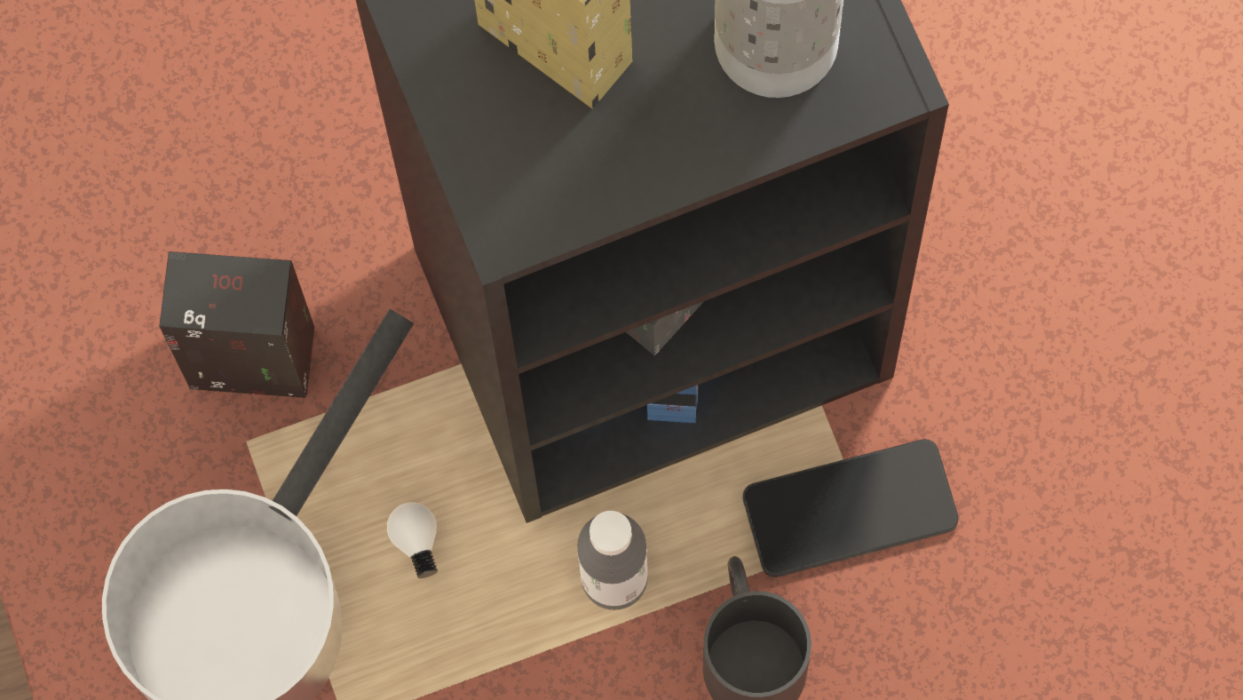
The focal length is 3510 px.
What's the distance between pixel column 393, row 670 and the box @ column 237, row 323?
Roughly 30 cm.
So how far away from us is the pot @ column 239, row 576 in this picture?
Roughly 267 cm.
Could you figure out which of the bulb @ column 415, row 536 and pixel column 472, row 292 is farther away?
The bulb @ column 415, row 536.
How far does the bottle @ column 613, row 560 sit from the pot @ column 239, row 576?
Roughly 31 cm.
How far away from the viewer does the bottle @ column 613, row 560 sit?
Roughly 254 cm.
Is it the box @ column 237, row 323 or pixel column 616, row 79 that's closer to the camera?
Pixel column 616, row 79.
Is it pixel column 400, row 238 or pixel column 583, row 290 that's farther from the camera?
Pixel column 400, row 238.
What's the camera depth reading for pixel column 147, row 594?
Roughly 266 cm.
